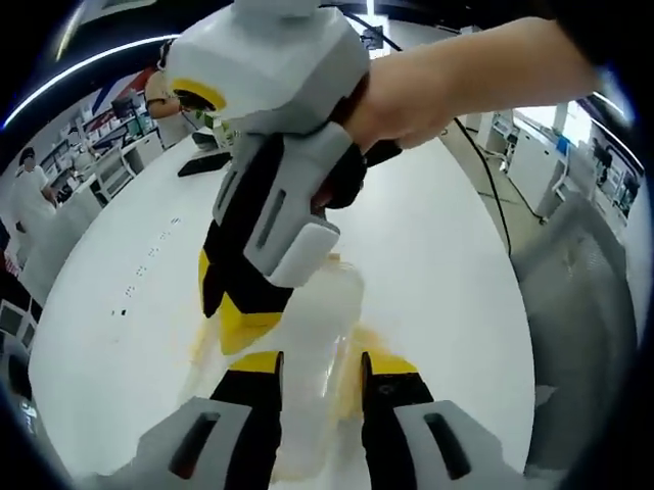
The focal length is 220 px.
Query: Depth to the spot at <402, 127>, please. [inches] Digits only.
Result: 3.2
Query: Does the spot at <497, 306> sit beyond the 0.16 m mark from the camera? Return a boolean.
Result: True
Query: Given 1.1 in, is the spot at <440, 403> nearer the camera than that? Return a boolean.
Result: False
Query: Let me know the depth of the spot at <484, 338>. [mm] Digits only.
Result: 178
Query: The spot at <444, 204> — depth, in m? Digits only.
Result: 0.329
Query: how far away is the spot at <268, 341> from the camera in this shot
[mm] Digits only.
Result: 202
